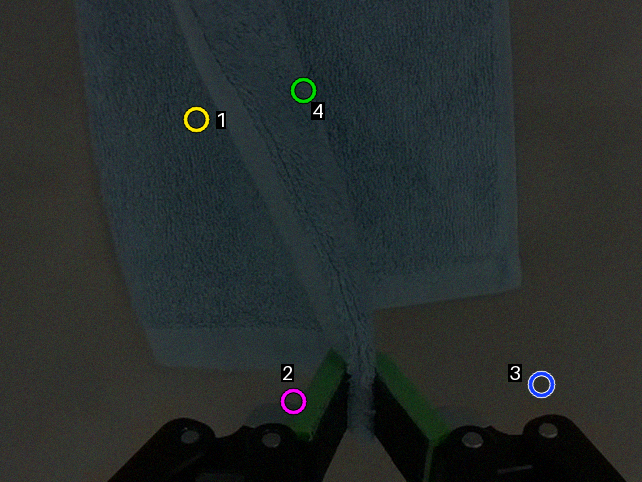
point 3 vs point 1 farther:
point 3
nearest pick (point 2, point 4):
point 4
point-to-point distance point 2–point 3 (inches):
5.3
